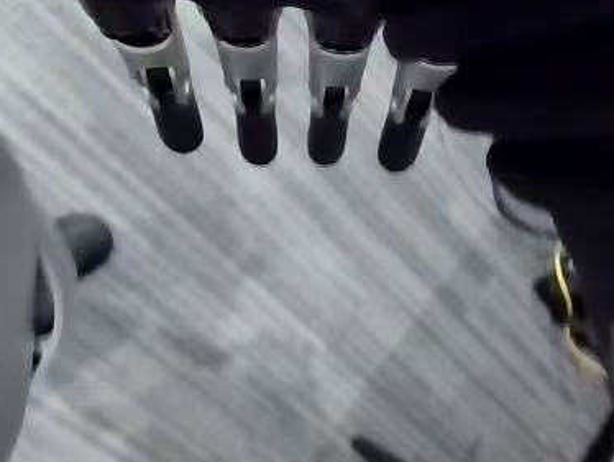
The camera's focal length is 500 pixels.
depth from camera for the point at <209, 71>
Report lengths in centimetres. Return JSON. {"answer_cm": 63.5}
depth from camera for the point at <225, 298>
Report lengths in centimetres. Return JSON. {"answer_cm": 63.1}
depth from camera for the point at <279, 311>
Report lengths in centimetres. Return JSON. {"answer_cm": 66.2}
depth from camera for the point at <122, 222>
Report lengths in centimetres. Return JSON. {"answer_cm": 58.1}
